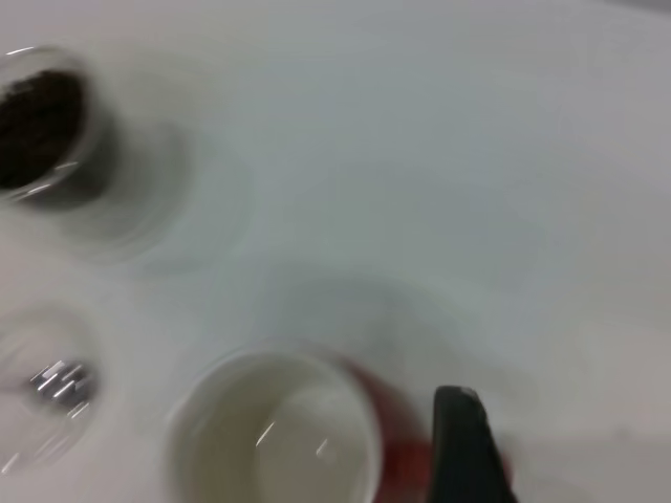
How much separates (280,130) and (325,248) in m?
0.072

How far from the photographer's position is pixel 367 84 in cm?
32.5

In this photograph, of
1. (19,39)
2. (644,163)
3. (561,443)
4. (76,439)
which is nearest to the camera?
(561,443)

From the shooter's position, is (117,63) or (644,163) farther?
(117,63)

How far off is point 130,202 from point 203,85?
0.254ft

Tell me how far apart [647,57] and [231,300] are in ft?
0.725

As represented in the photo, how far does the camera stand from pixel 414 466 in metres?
0.257

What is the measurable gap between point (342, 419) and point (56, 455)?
0.495 ft

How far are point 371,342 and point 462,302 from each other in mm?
43

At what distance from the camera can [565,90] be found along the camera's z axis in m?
0.293

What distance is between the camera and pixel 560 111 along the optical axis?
0.289 metres

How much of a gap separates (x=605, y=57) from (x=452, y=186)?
0.092 metres

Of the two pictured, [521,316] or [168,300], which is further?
[168,300]

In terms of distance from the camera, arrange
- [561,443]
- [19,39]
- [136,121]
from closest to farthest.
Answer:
[561,443]
[136,121]
[19,39]

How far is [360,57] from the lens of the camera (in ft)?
1.090

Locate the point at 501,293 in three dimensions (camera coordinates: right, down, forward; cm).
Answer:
(7.1, 1.5, 26.4)

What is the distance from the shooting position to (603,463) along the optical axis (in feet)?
0.778

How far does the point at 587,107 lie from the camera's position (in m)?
0.287

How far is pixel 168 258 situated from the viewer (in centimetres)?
33.5

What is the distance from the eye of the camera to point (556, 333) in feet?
0.830

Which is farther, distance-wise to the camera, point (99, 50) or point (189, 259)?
point (99, 50)

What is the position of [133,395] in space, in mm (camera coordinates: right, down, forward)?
(-97, 69, 318)

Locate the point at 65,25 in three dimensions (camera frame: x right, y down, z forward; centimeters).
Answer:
(-16.9, -14.8, 41.1)
